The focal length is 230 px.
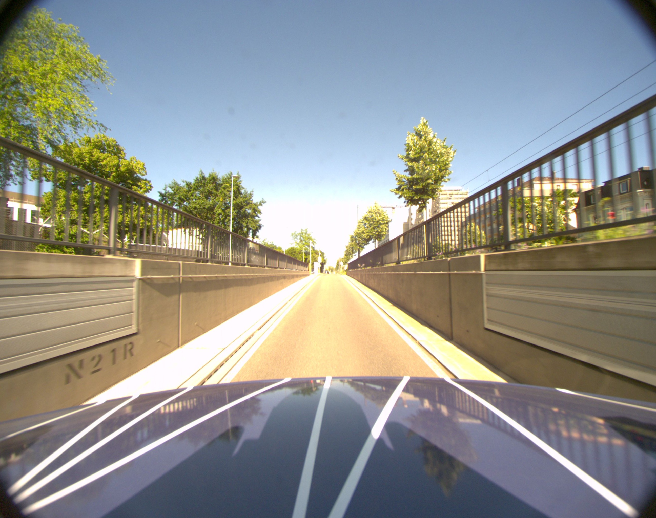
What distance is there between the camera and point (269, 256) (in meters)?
11.1

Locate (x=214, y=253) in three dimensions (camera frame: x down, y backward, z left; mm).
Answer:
(-216, -5863, 2926)

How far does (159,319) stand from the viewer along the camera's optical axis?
367cm

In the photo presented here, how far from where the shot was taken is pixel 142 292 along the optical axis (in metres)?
3.35

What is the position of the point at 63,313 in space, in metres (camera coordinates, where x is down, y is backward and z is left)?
(0.54, -2.37, 2.73)

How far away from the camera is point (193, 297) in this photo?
4564 millimetres

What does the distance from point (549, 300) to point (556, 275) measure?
0.82 ft

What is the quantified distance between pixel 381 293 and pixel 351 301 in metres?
1.42

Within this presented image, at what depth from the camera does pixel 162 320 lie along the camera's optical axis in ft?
12.2

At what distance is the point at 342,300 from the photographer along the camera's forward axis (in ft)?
31.3

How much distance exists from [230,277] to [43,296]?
4.02m

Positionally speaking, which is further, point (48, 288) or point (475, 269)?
point (475, 269)

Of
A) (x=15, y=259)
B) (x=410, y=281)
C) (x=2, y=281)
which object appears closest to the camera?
(x=2, y=281)

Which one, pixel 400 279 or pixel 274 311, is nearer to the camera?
pixel 400 279

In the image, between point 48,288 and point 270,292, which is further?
point 270,292

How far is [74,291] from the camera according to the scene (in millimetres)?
2509

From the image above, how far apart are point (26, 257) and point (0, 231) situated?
11.5 inches

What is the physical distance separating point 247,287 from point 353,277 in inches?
594

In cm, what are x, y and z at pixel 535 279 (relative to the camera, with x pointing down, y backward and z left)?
(19, -245, -219)

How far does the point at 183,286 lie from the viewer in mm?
4236

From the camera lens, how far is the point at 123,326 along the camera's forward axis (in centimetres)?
305

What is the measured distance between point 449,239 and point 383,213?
47.8 ft

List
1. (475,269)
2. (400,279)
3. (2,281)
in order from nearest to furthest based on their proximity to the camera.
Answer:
(2,281) → (475,269) → (400,279)
